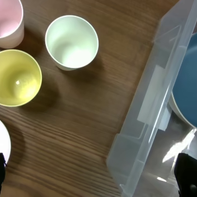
forward end effector travel left to the white cup at <71, 41> (cm)	27
range to the yellow cup at <11, 77> from gripper tips (cm)	27
left-right and up-down from the tool axis to the white cup at <71, 41> (cm; use signs: + is left and up)	+4, +2
